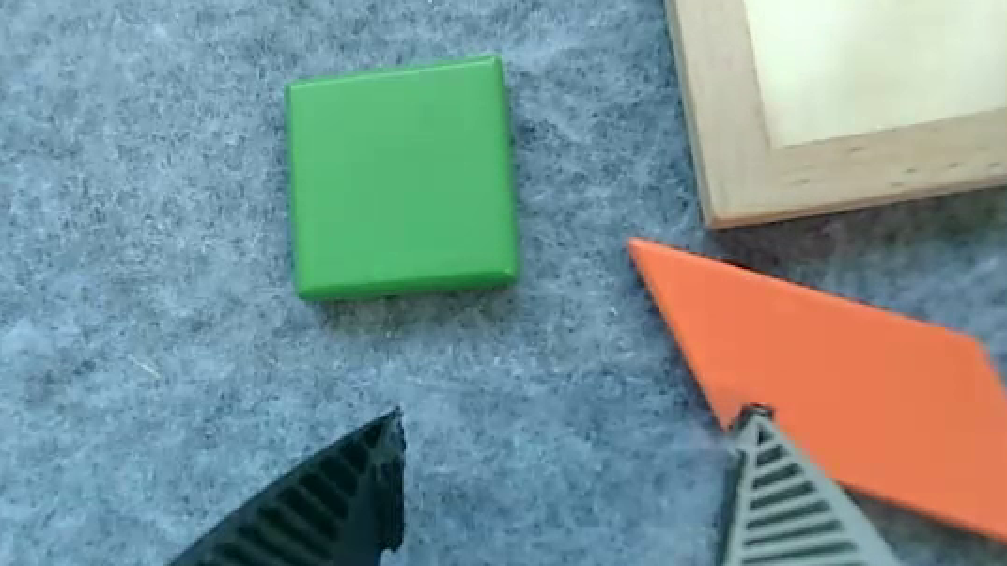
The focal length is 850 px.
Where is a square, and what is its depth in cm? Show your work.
Location: (402, 177)
Edge pixels: (390, 68), (410, 291)
Apparent size = √((410 − 390)² + (291 − 68)²) = 224 px
Physical size ≈ 3.5 cm
Depth = focal length × physical size ÷ apparent size = 850 × 3.5 ÷ 224 = 13.3 cm
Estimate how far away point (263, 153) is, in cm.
14.2
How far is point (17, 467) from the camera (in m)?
0.143
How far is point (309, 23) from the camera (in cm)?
14.3
